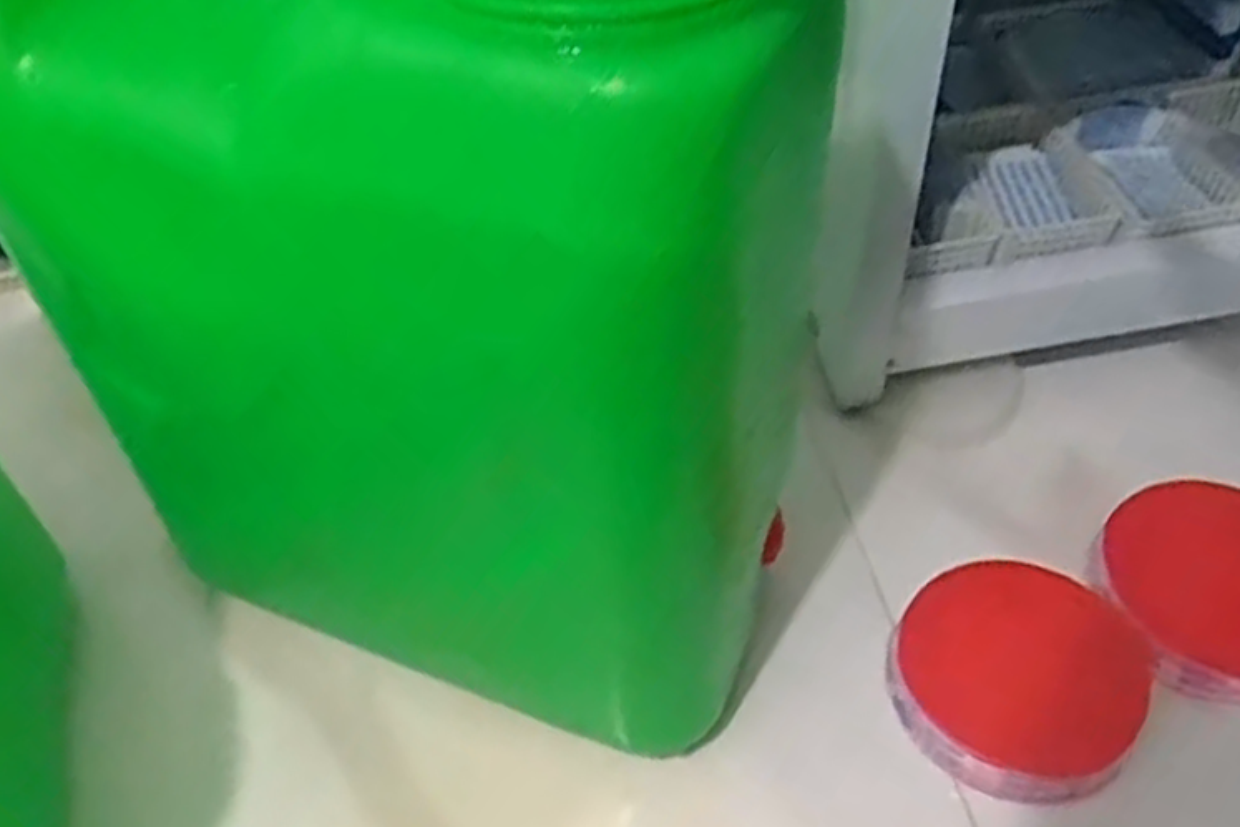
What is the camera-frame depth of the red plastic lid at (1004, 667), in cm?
57.0
